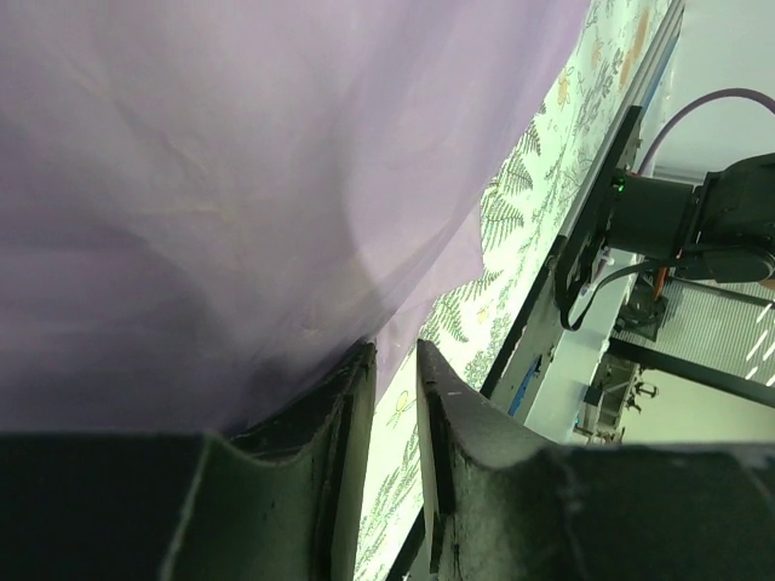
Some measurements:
Q: Does the end effector need a leftward or rightward shift to align with the thin lilac-purple paper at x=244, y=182?
Options: right | left
A: left
